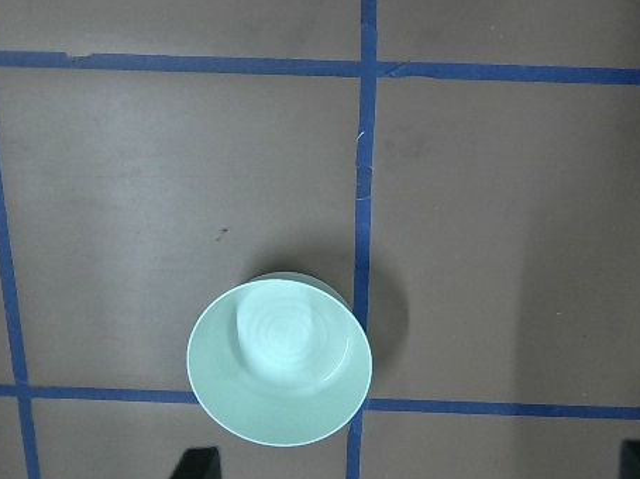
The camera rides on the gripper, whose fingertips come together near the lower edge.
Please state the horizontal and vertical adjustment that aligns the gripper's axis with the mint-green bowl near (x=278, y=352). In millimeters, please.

left 80 mm, then down 68 mm

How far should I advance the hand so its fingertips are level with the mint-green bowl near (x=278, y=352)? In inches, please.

12.1 in

